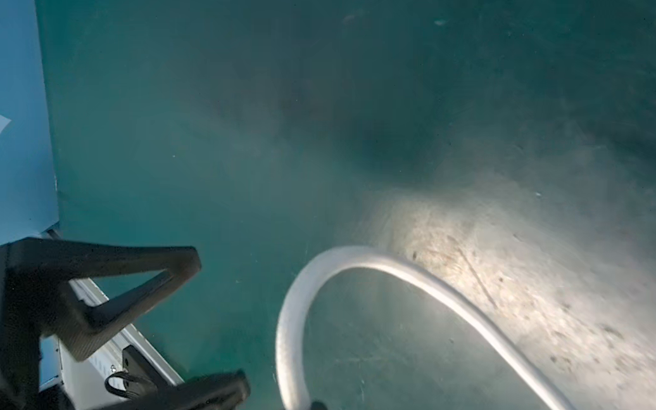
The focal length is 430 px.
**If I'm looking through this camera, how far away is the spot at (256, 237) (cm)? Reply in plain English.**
The spot at (256, 237) lies at roughly 29.7 centimeters from the camera.

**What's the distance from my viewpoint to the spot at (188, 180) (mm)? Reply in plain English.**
The camera sees the spot at (188, 180) at a depth of 325 millimeters.

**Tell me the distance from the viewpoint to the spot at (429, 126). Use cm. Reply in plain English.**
The distance between the lens and the spot at (429, 126) is 20.0 centimeters.

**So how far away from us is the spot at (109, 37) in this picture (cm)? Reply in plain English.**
Measured from the camera, the spot at (109, 37) is 33.0 centimeters away.

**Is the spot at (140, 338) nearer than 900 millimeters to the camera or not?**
yes

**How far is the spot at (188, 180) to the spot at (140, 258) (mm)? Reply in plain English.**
The Euclidean distance from the spot at (188, 180) to the spot at (140, 258) measures 140 millimeters.

